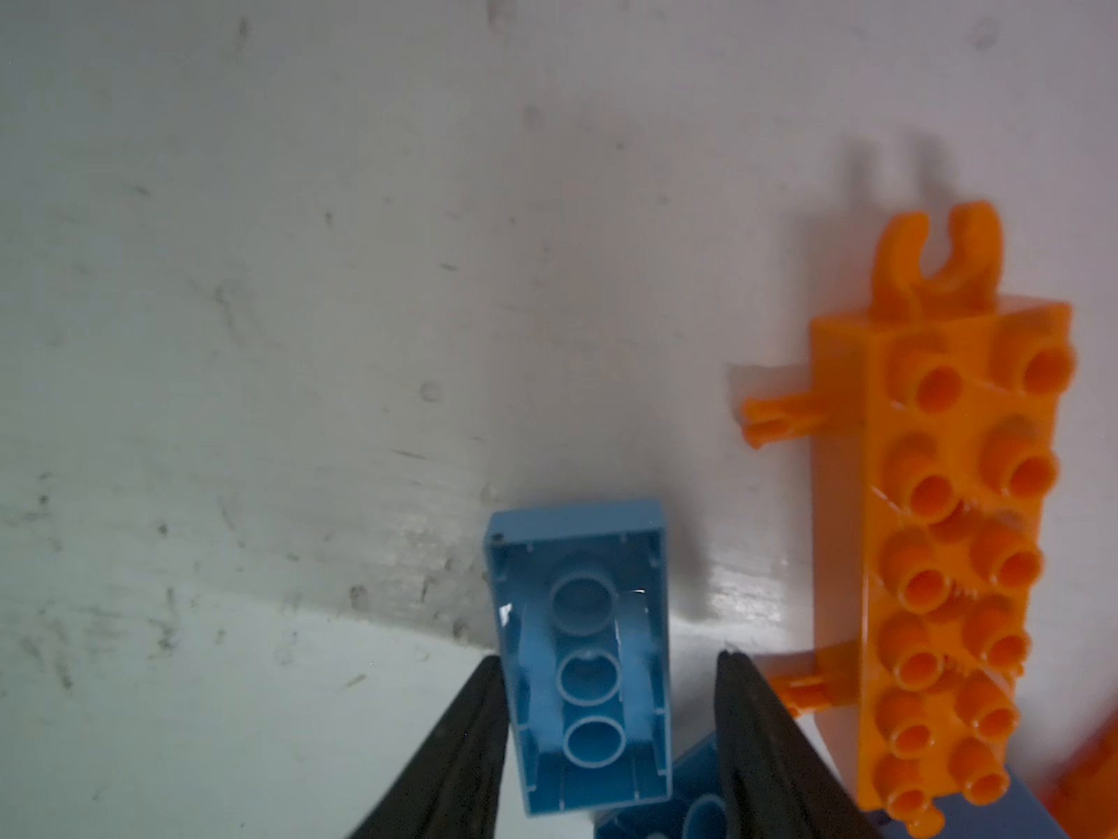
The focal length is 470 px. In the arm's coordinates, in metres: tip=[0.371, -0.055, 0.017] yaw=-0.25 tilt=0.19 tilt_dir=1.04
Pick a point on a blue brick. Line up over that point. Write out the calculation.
Blue brick: at (577, 563)
Going straight down, the gripper lands at: (613, 687)
Gap right in the image ~ -0.006 m
Gap up in the image ~ 0.028 m
Image right, in the arm's axes = (cos(yaw), sin(yaw)) = (cos(-0.25), sin(-0.25)) = (0.969, -0.247)
Image up, in the arm's axes = (-sin(yaw), cos(yaw)) = (0.247, 0.969)
Move = gap right * image right + gap up * image up = -0.006 * (0.969, -0.247) + 0.028 * (0.247, 0.969) = (0.001, 0.029) m
Target = tip + move = (0.371, -0.055) + (0.001, 0.029) = (0.372, -0.026) m
Distance to move = sqrt(0.001**2 + 0.029**2) = 0.029 m
Lined up to begin with (within 0.02 m)? 0.029 >= 0.02, so no
